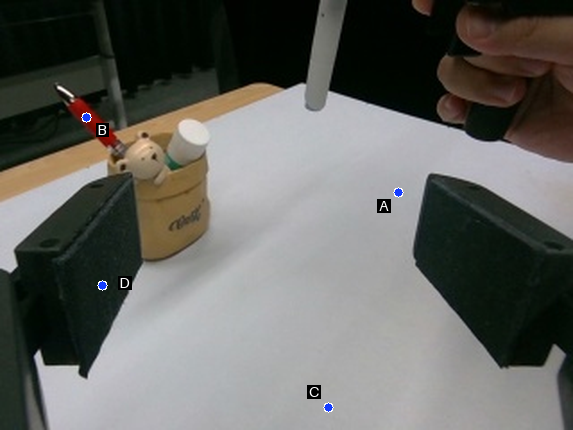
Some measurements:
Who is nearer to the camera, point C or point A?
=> point C
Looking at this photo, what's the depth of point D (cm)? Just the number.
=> 7.9
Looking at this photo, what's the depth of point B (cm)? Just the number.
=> 26.8
